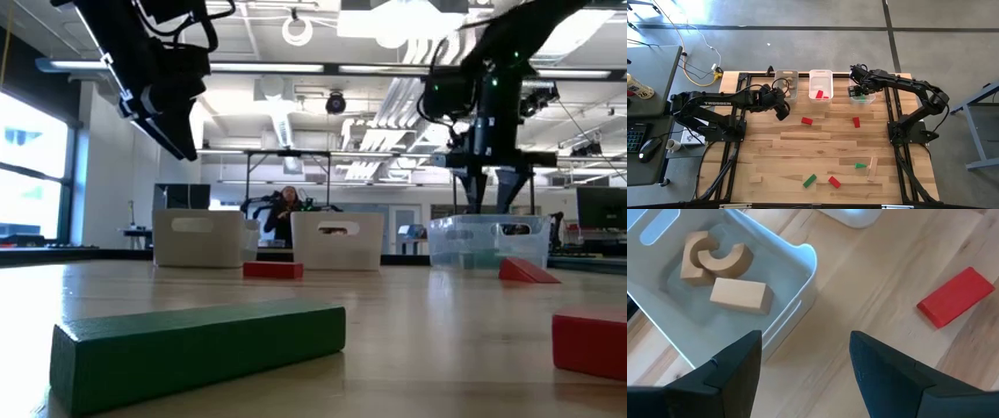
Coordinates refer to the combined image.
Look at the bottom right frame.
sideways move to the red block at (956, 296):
right by 0.150 m
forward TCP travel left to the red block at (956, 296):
0.114 m
